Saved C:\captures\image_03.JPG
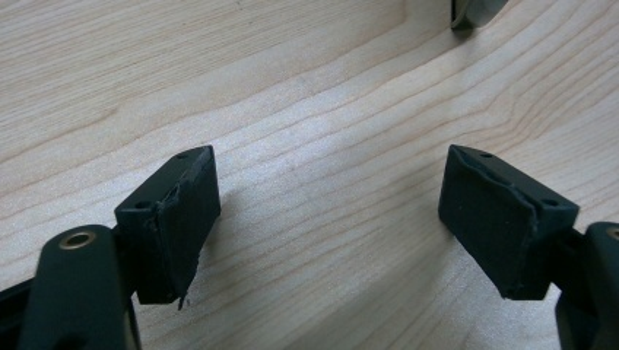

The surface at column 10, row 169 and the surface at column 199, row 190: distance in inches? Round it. 3 inches.
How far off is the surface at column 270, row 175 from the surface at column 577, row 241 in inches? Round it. 3 inches.
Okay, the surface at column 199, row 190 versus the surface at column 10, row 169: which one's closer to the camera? The surface at column 199, row 190.
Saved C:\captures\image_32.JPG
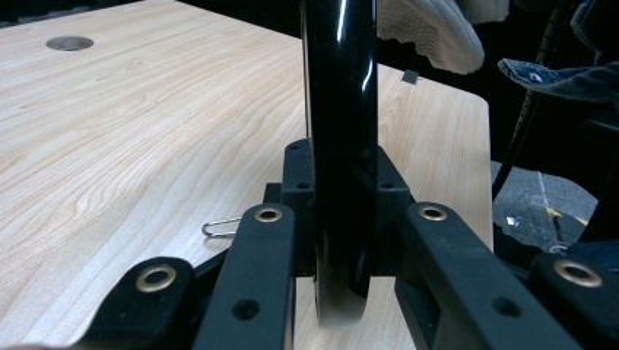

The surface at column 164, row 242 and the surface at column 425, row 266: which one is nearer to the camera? The surface at column 425, row 266.
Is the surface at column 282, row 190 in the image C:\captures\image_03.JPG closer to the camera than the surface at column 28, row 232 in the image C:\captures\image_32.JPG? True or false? True.
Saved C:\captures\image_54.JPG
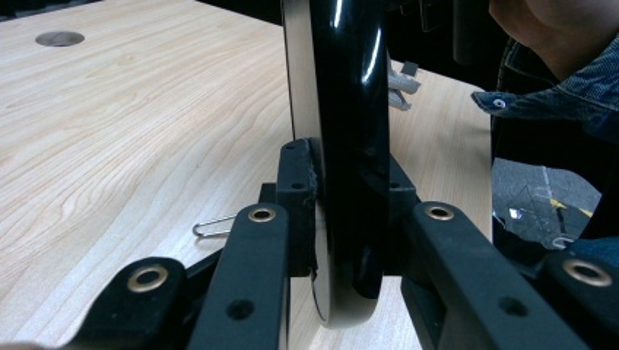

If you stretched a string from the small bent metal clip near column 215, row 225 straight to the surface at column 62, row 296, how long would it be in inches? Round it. 4 inches.
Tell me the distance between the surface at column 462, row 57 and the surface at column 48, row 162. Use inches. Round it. 13 inches.
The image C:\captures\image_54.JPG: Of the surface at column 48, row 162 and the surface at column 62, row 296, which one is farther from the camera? The surface at column 48, row 162.
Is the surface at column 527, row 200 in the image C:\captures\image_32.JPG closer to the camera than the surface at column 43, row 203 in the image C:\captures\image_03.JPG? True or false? False.
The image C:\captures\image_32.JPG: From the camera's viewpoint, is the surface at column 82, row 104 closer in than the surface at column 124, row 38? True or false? True.
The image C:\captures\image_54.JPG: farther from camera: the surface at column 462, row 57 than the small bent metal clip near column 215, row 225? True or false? True.
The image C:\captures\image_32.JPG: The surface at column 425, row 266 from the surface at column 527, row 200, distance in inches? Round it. 56 inches.
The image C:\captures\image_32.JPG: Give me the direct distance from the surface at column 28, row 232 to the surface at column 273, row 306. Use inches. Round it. 9 inches.
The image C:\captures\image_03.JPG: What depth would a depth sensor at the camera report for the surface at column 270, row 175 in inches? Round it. 4 inches.
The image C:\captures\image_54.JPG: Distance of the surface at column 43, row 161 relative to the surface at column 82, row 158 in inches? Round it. 1 inch.
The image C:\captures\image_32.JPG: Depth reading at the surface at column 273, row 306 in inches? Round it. 2 inches.
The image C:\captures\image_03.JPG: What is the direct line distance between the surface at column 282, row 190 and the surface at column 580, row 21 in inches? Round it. 6 inches.
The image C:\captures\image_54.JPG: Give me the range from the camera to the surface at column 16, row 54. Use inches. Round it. 14 inches.
